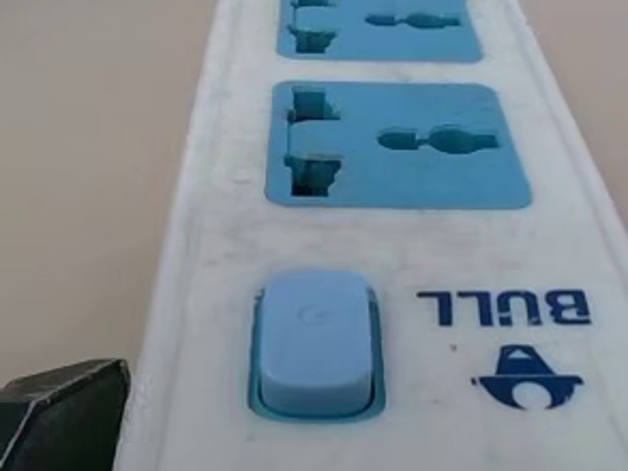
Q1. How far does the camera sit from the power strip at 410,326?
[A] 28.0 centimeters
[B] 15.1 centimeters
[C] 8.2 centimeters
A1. C

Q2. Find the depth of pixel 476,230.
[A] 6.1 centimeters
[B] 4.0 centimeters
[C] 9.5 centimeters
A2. C

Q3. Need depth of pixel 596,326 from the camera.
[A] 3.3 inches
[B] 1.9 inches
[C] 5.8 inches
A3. A

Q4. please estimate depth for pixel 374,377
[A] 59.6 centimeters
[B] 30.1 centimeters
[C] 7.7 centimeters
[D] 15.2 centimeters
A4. C

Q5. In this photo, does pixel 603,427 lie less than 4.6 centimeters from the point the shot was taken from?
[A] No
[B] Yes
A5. A

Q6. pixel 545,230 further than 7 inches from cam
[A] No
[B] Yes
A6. A

